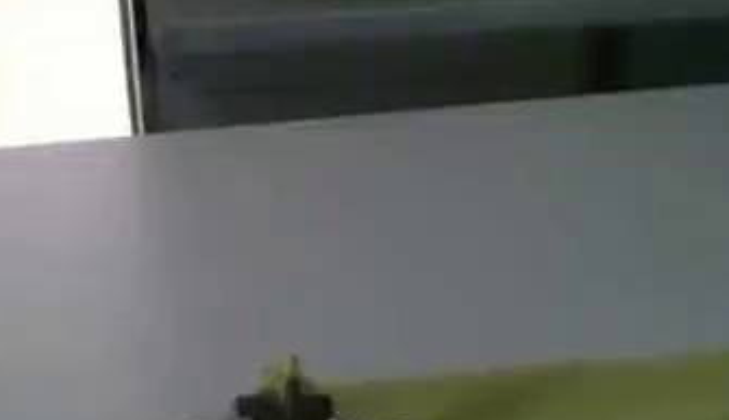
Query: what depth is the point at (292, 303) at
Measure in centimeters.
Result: Approx. 28.3 cm
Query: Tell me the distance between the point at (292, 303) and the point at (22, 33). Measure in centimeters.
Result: Approx. 134.9 cm
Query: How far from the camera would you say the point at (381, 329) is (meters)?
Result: Approx. 0.272 m
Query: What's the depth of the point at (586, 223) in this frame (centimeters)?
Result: Approx. 35.9 cm
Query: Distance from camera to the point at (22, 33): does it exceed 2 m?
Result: No
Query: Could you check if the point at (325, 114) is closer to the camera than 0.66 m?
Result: No
